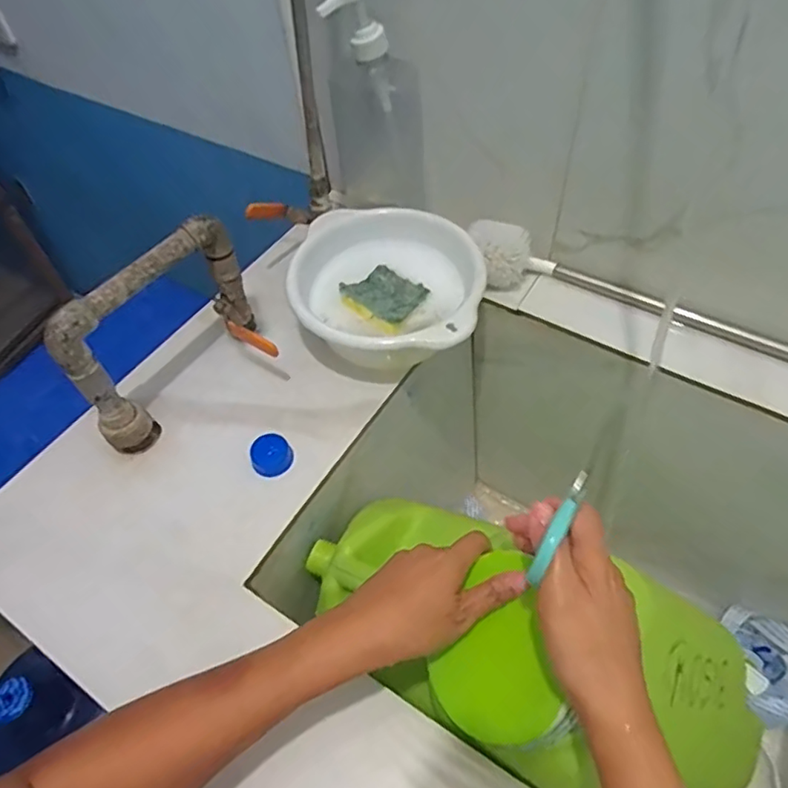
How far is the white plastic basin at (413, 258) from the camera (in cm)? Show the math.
Edge pixels: (286, 287), (486, 287)
True span ≈ 21.9 cm
Span in pixels = 486 - 286 = 200 px
Focal length ≈ 590 px
Depth = focal length × true span / span in pixels = 590 × 21.9 / 200 = 64.6 cm
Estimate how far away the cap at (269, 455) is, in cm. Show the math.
Edge pixels: (271, 432), (271, 478)
True span ≈ 4.4 cm
Span in pixels = 478 - 432 = 46 px
Depth = focal length × true span / span in pixels = 590 × 4.4 / 46 = 56.4 cm
